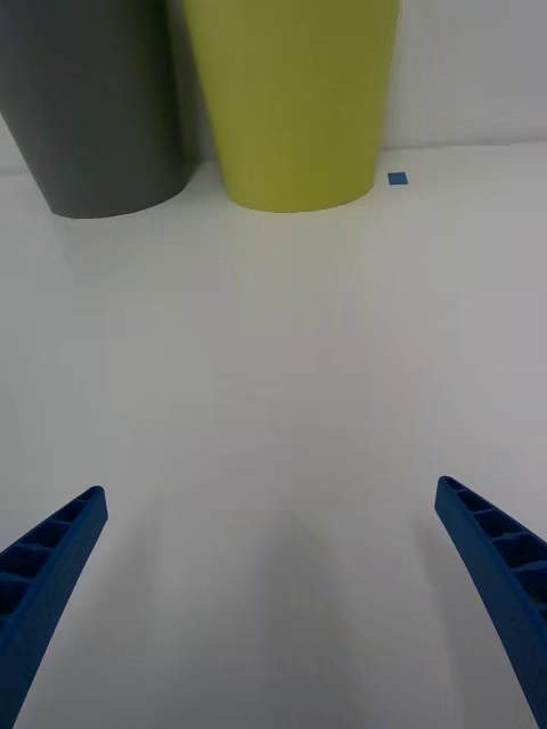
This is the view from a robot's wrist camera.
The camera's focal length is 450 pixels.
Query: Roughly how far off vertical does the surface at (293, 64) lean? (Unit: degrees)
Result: Approximately 10 degrees.
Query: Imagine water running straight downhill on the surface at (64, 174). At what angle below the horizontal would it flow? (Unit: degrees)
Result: Approximately 84 degrees.
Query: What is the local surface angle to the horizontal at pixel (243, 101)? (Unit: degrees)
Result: Approximately 82 degrees.
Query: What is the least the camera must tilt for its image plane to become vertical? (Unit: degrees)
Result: Approximately 40 degrees.
